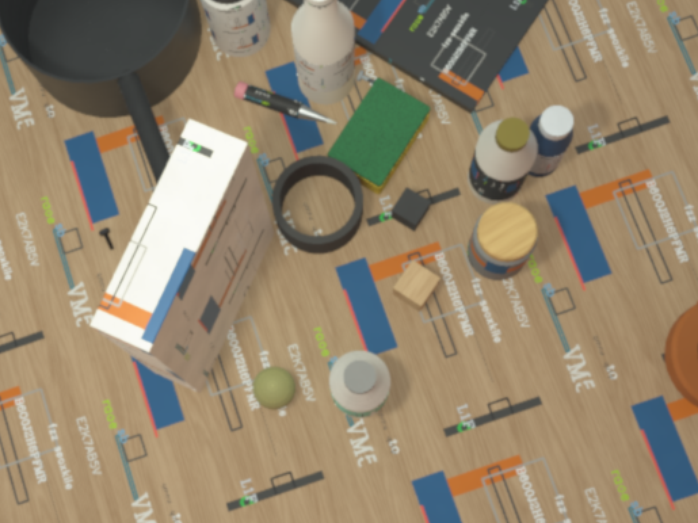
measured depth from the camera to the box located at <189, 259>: 3.1 ft.
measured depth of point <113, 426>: 4.0 ft.
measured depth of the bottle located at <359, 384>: 3.7 ft.
